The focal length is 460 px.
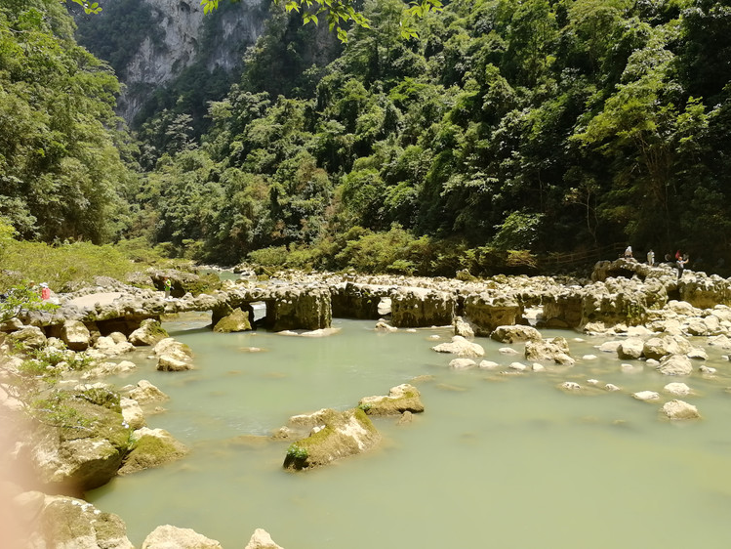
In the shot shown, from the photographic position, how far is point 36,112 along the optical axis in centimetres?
1691

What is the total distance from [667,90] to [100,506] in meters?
19.7

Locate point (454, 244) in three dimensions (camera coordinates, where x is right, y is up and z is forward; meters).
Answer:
(4.33, 1.45, 22.63)

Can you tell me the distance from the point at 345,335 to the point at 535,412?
6.43 meters

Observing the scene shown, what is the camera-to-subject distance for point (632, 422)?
582 centimetres

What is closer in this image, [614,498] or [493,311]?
[614,498]

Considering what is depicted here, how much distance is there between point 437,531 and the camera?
373 centimetres

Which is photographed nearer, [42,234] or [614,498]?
[614,498]

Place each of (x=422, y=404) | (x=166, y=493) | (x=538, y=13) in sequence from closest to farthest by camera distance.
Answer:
(x=166, y=493) → (x=422, y=404) → (x=538, y=13)

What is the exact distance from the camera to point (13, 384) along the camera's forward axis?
3.41m

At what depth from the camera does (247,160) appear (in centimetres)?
4621

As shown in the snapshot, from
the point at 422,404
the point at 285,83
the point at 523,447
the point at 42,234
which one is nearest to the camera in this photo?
the point at 523,447

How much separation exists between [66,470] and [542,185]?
21.4 metres

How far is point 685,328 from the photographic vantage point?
409 inches

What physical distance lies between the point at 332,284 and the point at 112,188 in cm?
1365

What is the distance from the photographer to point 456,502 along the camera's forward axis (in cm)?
416

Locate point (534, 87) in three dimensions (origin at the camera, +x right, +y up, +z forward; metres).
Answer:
(8.86, 9.81, 24.34)

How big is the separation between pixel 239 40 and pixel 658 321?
81211 millimetres

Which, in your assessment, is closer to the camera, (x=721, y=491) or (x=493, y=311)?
(x=721, y=491)

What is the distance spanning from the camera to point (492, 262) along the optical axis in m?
21.3

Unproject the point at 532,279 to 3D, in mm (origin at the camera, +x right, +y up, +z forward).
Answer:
(6648, -214, 18476)

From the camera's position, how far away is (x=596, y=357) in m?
8.87

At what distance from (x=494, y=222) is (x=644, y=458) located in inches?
717
